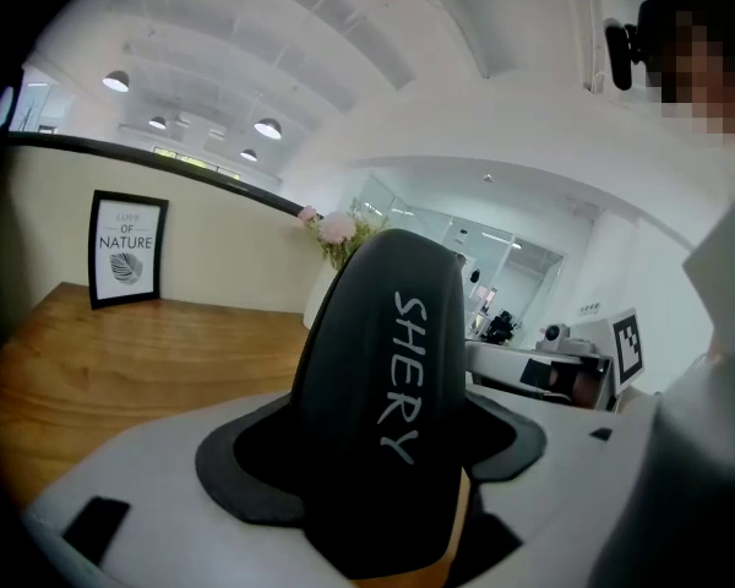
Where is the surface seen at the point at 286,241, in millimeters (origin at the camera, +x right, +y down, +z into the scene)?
(-208, -133, 445)

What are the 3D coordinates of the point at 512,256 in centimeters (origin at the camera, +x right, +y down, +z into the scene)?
(296.8, -78.4, 314.7)

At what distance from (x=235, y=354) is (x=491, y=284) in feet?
11.463

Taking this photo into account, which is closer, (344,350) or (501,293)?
(344,350)

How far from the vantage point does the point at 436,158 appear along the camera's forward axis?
1613 mm

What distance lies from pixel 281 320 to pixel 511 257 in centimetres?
429.8

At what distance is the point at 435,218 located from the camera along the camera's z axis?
3.553 meters

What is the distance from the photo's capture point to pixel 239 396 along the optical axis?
0.216 metres

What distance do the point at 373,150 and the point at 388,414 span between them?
294.5cm

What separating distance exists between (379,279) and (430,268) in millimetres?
30

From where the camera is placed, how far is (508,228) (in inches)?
102.31

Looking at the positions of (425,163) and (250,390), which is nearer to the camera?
(250,390)

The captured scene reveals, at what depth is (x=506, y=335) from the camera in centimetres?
329.4

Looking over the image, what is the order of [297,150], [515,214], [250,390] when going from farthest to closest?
[297,150]
[515,214]
[250,390]

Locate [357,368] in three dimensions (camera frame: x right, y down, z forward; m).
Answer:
(-0.005, 0.033, 0.078)

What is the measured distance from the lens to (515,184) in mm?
2055

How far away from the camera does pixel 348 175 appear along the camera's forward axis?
3.066m

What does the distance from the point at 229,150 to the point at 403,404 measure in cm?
616.6

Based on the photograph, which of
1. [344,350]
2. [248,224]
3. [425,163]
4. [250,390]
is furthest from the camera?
[425,163]

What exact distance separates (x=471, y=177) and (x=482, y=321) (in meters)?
2.942

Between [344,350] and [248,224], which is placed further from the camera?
[248,224]

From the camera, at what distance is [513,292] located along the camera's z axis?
326.9 cm

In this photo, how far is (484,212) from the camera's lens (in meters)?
2.811
